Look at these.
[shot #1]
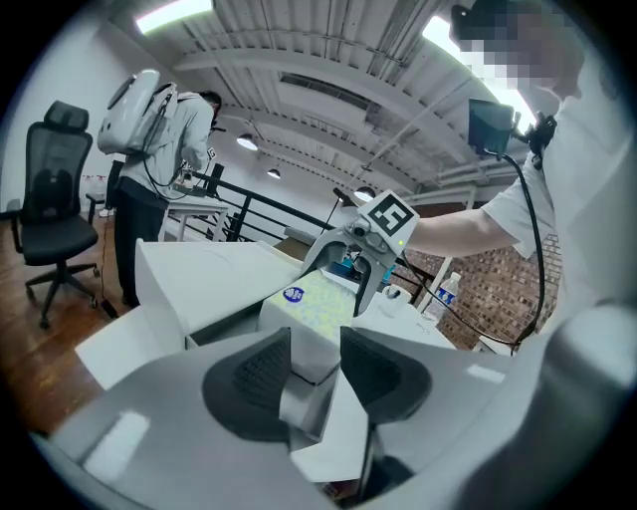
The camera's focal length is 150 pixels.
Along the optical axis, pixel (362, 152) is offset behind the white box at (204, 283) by 281.0 centimeters.
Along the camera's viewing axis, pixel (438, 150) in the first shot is 179.4 centimeters out.
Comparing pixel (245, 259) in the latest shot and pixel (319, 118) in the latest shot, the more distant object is pixel (319, 118) in the latest shot.
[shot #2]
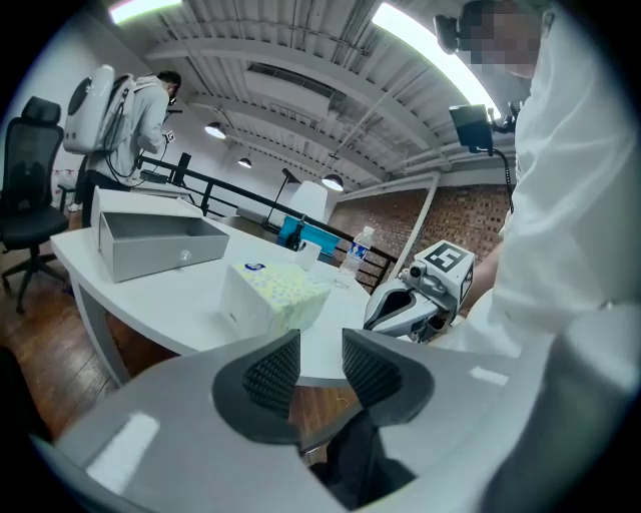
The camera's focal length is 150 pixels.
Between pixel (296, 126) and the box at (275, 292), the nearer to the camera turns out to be the box at (275, 292).
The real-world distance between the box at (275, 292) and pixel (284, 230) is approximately 89.7 centimeters.
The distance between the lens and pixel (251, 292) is 14.2 centimeters.
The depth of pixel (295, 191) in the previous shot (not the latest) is 496.6 centimeters.
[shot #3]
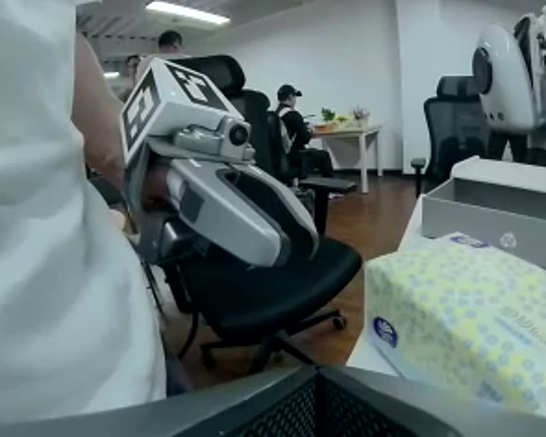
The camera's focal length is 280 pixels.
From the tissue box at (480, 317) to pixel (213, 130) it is 22.4 centimeters.
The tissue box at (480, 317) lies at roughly 10.4 centimeters from the camera.
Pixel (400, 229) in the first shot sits 20.3 centimeters from the camera.
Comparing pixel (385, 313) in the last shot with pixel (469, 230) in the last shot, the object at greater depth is pixel (469, 230) in the last shot.
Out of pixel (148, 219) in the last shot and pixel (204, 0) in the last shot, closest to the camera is pixel (148, 219) in the last shot.
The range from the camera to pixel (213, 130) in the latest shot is 22.6 centimeters.
